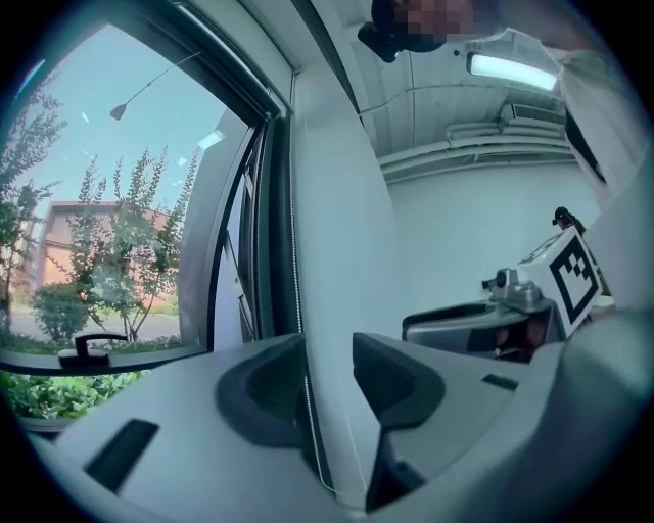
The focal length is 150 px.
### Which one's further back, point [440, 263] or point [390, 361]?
point [440, 263]

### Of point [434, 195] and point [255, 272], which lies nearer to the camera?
point [255, 272]

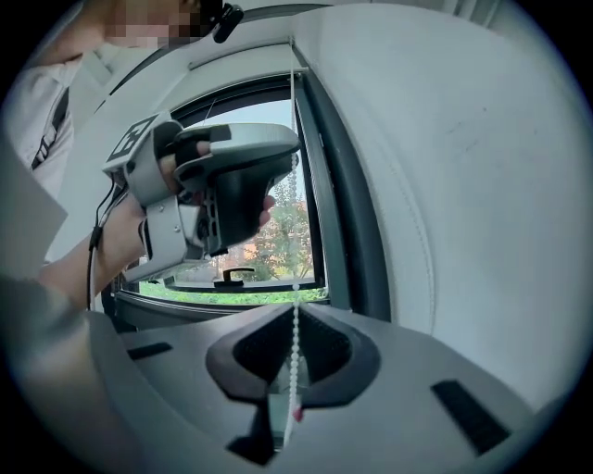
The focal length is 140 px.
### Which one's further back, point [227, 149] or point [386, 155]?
point [386, 155]

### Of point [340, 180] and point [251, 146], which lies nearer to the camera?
point [251, 146]

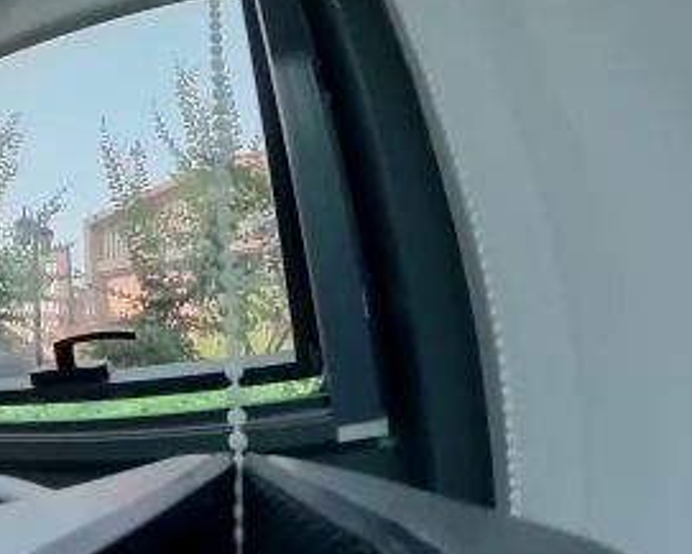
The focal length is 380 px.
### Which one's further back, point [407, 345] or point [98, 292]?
point [98, 292]

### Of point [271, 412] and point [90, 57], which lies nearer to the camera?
point [271, 412]

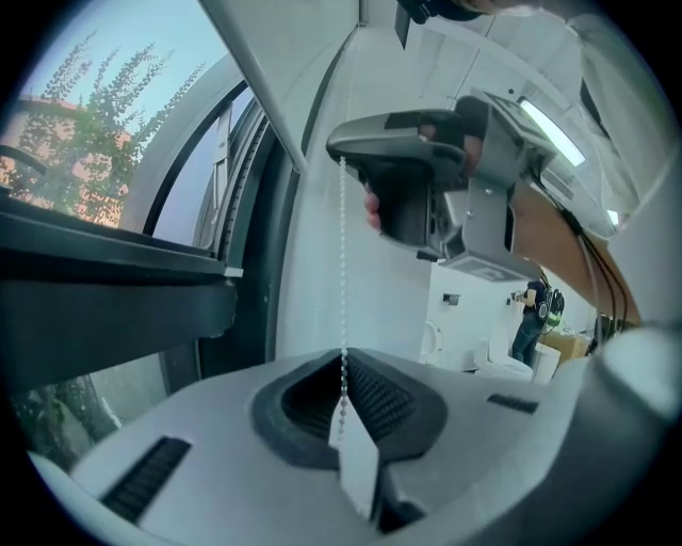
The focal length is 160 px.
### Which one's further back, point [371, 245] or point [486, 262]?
point [371, 245]

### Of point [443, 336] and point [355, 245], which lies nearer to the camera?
point [355, 245]

